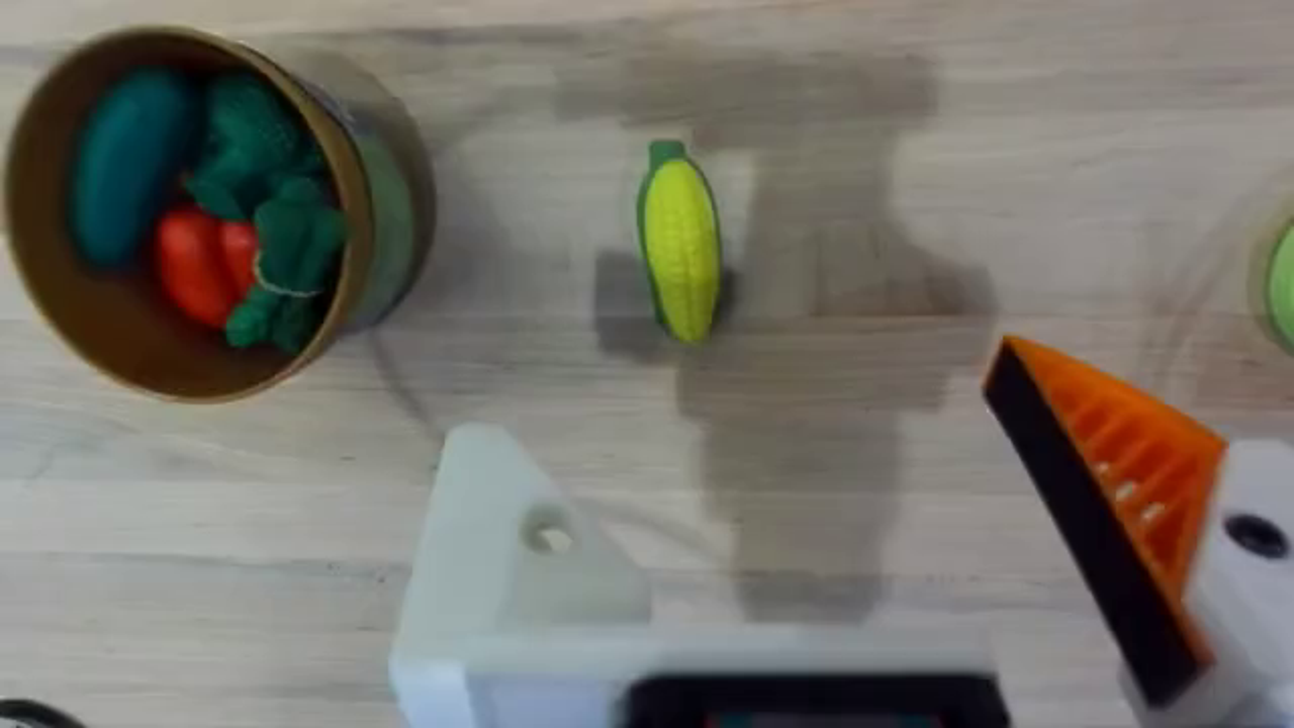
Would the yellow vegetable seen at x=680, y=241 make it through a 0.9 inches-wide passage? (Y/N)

N

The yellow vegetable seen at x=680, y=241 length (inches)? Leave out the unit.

3.7

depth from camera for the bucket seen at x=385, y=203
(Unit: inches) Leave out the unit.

12.5

